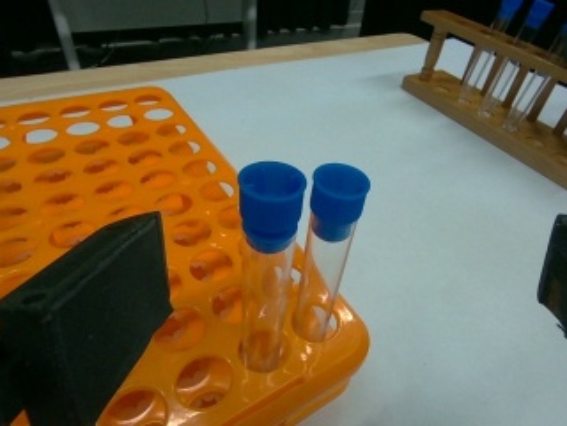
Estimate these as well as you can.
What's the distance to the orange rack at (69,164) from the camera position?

~0.20 m

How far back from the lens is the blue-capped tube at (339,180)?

~0.11 m

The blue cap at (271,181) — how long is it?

~0.02 m

